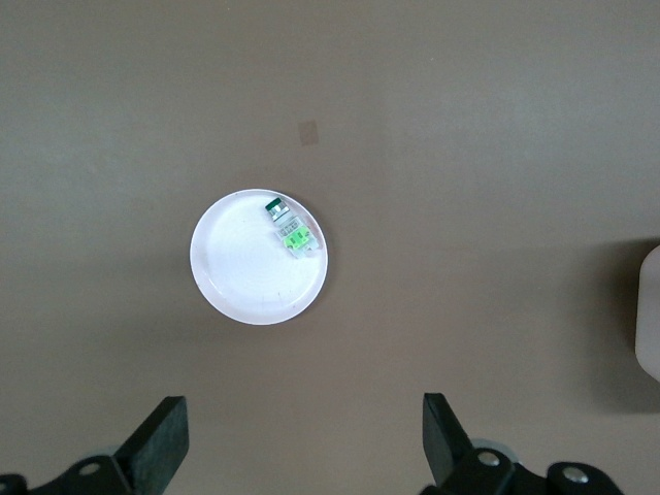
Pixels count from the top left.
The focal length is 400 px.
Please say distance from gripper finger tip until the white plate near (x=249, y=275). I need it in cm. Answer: 41.0
